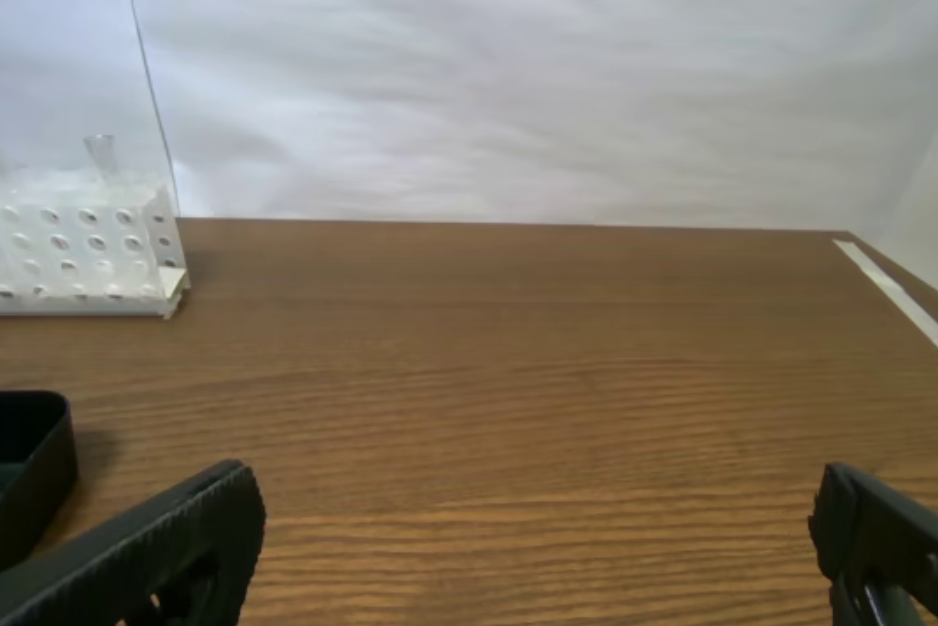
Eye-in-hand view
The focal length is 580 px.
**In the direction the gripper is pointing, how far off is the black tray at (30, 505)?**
10.9 centimetres more.

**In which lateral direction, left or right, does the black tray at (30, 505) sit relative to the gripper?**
I'm going with left.

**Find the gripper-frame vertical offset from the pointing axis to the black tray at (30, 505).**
The gripper should go 12.1 centimetres down.

